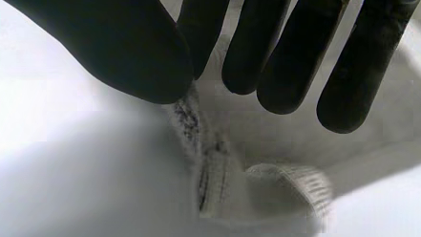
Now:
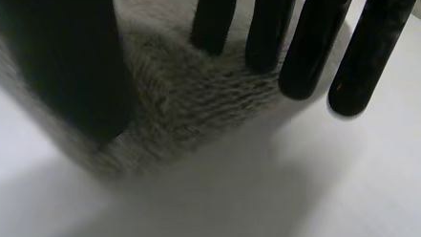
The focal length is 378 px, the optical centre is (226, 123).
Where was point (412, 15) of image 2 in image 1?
out of view
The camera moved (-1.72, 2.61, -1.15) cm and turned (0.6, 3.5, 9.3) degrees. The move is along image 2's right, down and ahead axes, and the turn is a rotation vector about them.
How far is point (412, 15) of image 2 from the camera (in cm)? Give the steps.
Same point in image 1: out of view, so can't triangulate
Estimated depth ≈ 60.1 cm
